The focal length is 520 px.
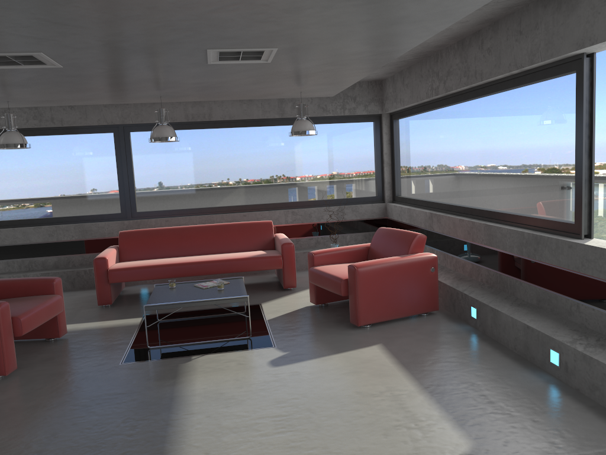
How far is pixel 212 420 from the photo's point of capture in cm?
359

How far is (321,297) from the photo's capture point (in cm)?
623

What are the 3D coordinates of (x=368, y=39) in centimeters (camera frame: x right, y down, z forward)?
(52, -147, 411)

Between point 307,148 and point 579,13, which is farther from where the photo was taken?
point 307,148

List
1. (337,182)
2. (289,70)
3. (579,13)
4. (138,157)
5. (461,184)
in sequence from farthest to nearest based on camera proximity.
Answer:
1. (337,182)
2. (138,157)
3. (461,184)
4. (289,70)
5. (579,13)

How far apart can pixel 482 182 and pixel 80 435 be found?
15.6ft

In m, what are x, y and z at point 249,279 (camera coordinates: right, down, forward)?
(-0.82, 0.79, 8.02)

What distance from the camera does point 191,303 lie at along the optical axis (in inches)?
201

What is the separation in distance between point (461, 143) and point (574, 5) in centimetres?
251

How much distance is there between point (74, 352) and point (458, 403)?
11.9 feet

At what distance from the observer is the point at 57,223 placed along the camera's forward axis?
26.7ft

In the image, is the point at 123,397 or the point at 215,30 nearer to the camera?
the point at 215,30

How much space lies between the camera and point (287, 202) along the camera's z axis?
8.73 meters

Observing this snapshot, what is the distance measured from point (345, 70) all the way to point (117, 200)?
4.60 meters

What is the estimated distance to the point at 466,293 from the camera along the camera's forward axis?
212 inches

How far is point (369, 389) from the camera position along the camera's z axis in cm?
395

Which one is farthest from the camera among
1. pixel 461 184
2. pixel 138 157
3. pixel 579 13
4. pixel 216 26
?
pixel 138 157

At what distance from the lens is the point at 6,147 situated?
623cm

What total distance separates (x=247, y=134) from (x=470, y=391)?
19.2ft

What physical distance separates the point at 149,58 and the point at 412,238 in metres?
3.23

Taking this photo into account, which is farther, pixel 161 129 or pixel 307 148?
pixel 307 148

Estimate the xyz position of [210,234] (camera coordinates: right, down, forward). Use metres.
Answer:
(-1.34, 0.11, 7.66)

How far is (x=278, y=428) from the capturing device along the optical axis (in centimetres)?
344
